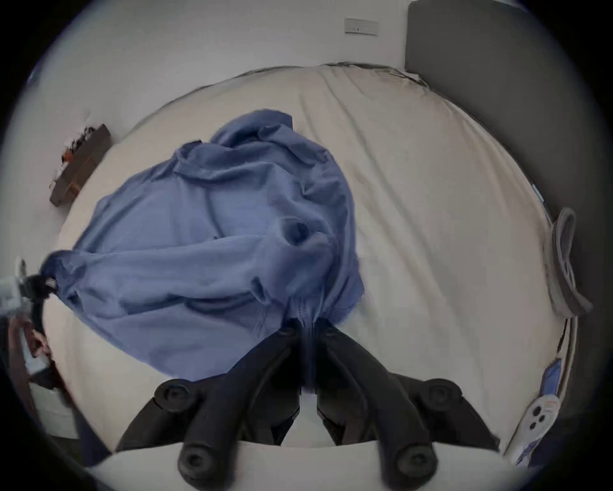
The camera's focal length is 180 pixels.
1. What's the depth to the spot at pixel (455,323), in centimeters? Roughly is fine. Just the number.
11
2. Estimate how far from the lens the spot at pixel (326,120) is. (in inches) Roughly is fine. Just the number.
10
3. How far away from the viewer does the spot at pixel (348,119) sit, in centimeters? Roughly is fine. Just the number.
26
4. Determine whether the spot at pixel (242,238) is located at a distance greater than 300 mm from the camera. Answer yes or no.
No.
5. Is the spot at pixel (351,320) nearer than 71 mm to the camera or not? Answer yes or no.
No.
